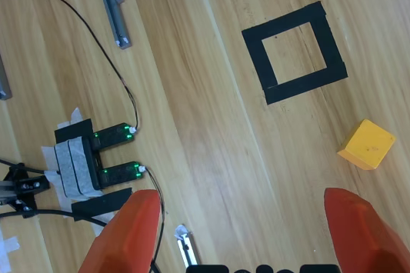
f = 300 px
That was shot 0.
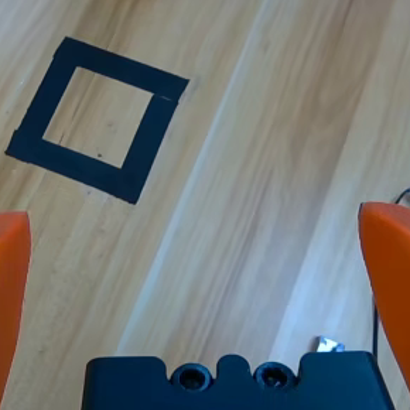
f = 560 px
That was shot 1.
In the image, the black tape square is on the left.
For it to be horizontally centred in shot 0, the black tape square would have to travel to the left.
